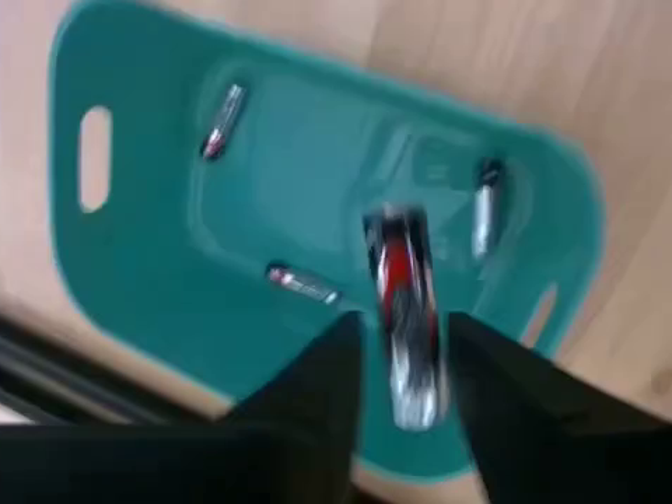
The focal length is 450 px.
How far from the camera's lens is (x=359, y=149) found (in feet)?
0.731

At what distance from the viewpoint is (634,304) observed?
0.199 m

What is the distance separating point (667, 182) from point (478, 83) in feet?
0.293

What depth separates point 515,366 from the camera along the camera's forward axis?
7.4 centimetres

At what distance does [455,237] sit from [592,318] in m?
0.076

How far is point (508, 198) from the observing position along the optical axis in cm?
20.4

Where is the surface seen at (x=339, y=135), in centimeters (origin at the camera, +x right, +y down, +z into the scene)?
(0.2, -5.7, 22.4)

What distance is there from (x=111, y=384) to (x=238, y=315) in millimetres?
163

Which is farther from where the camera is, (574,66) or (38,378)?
(38,378)

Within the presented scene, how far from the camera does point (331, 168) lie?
232 millimetres

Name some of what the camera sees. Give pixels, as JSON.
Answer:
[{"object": "red band", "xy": [398, 280]}]

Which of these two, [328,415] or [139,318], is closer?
[328,415]

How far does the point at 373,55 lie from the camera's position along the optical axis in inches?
8.14

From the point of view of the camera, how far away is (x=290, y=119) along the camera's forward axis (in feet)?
0.758

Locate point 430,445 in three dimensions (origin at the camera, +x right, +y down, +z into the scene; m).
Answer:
(0.039, 0.081, 0.185)

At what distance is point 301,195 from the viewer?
9.55 inches

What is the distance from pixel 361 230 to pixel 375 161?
37 mm

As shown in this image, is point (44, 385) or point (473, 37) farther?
point (44, 385)
